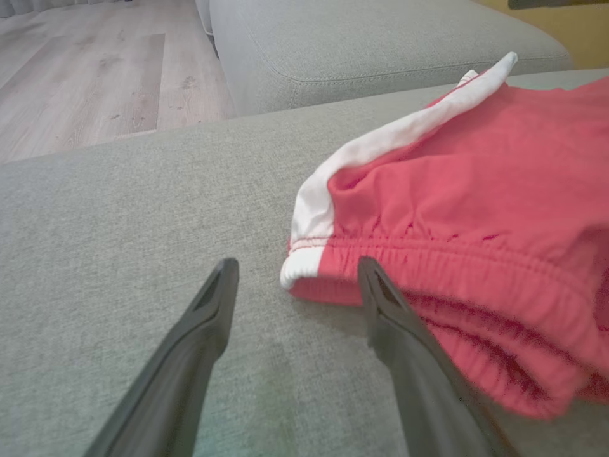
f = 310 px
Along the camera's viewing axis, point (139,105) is 114 centimetres out.
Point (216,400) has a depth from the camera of 10 centimetres.
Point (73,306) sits 13 centimetres from the camera.
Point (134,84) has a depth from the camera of 128 centimetres.
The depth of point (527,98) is 24 centimetres.
